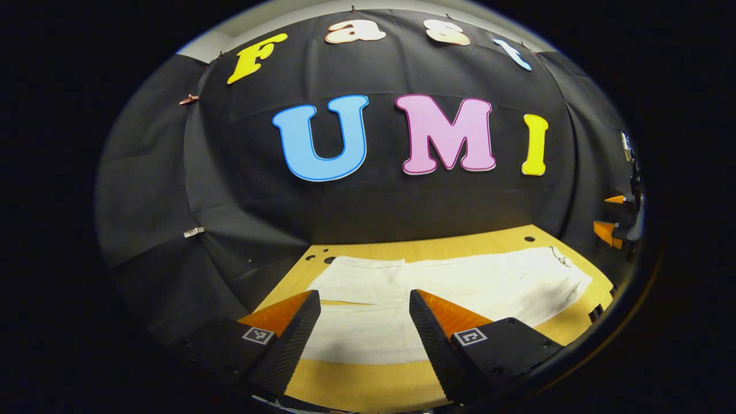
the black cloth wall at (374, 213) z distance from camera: 68 centimeters
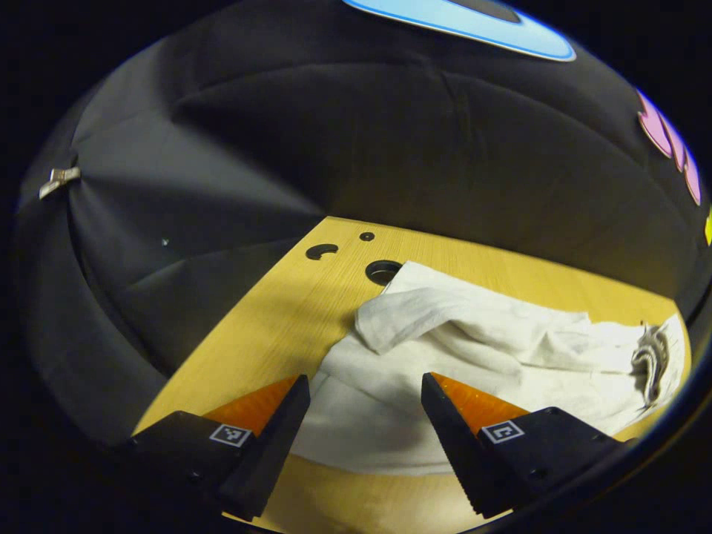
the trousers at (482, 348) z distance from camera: 17 centimeters
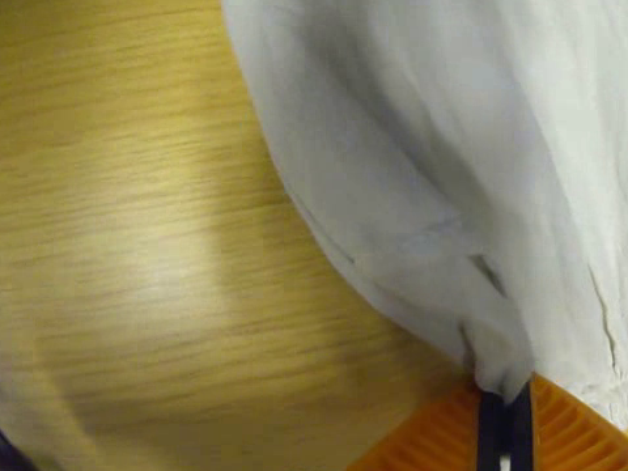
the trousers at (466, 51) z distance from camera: 11 centimeters
